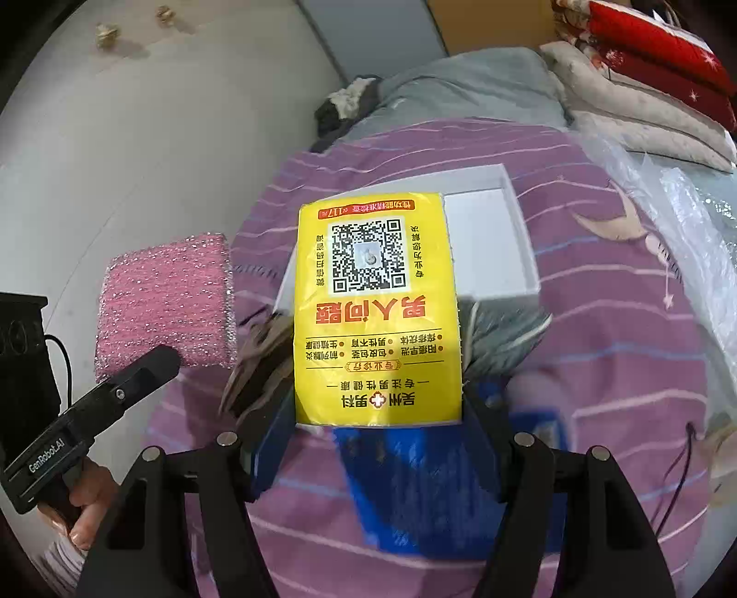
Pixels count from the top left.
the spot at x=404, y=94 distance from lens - 22.9 in
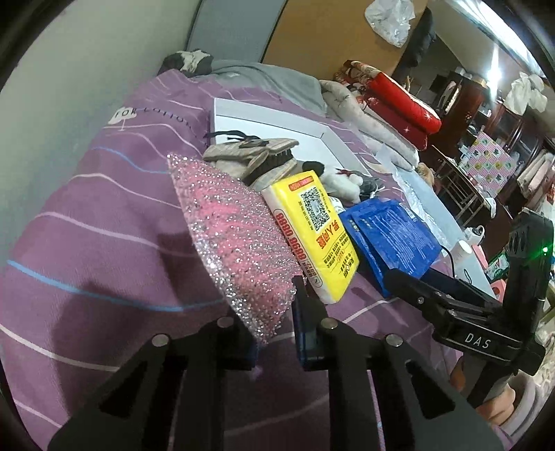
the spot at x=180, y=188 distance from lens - 3.0 in
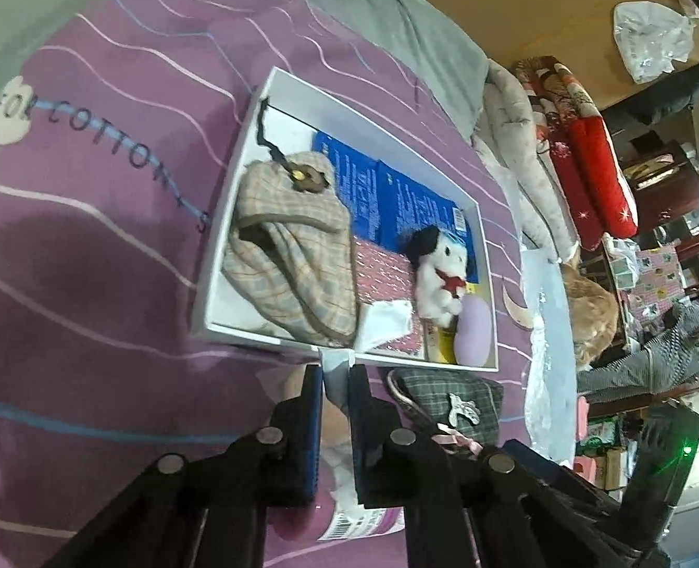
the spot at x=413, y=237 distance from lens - 9.9 in
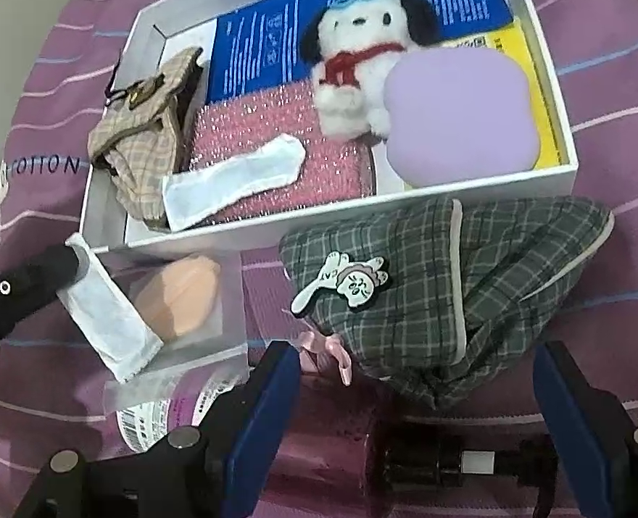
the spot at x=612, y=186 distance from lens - 6.0 in
